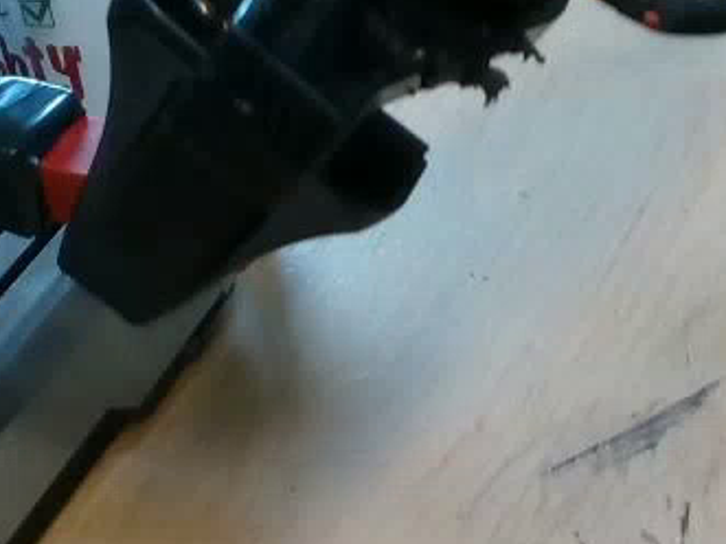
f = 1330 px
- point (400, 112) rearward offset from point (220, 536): 15.6 centimetres
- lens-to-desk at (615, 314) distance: 45.4 centimetres
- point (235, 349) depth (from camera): 45.5 centimetres
